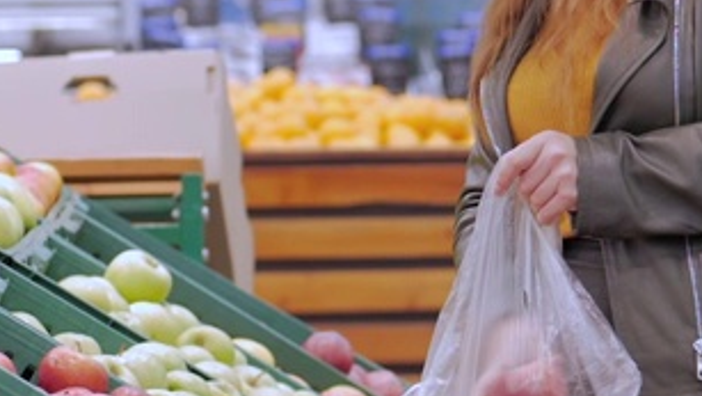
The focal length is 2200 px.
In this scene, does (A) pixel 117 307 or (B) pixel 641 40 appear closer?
(B) pixel 641 40

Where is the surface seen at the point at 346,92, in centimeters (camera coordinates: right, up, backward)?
(-1, 32, -668)

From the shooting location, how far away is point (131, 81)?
14.9 ft

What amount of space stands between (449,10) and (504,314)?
849 centimetres

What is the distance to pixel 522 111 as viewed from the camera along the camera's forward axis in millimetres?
2334

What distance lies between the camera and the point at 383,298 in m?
5.81

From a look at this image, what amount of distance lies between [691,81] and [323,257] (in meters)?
3.64

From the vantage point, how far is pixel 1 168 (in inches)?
138

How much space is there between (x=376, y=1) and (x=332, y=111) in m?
3.42

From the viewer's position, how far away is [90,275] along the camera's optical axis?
3.27 metres

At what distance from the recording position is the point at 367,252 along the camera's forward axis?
19.1ft

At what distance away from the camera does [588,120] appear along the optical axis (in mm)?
2276

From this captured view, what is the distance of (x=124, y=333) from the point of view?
291 cm

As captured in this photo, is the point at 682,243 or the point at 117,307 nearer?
the point at 682,243

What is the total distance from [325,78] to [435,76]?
39.0 inches

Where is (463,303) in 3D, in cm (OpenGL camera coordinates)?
(12, -11, -239)

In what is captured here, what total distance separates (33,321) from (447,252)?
3118 millimetres

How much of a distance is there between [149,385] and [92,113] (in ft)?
6.05

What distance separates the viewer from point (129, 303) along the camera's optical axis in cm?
322

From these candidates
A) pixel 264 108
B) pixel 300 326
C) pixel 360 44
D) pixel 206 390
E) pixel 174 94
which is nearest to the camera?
pixel 206 390

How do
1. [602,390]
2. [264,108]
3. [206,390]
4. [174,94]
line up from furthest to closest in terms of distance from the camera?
1. [264,108]
2. [174,94]
3. [206,390]
4. [602,390]

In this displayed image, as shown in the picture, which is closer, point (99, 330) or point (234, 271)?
point (99, 330)

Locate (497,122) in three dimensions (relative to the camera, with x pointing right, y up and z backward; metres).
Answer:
(0.16, 0.08, -2.37)
